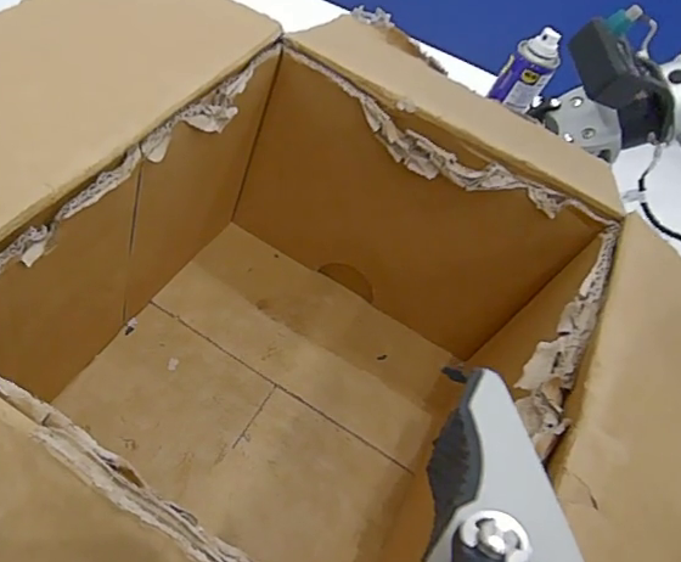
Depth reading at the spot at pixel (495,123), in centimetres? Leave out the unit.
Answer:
40.9
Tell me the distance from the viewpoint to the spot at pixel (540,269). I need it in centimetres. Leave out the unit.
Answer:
41.7
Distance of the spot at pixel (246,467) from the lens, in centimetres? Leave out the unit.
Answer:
35.6
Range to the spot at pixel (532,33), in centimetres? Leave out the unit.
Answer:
117.6
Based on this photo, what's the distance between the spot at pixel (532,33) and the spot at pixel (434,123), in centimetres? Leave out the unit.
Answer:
89.7
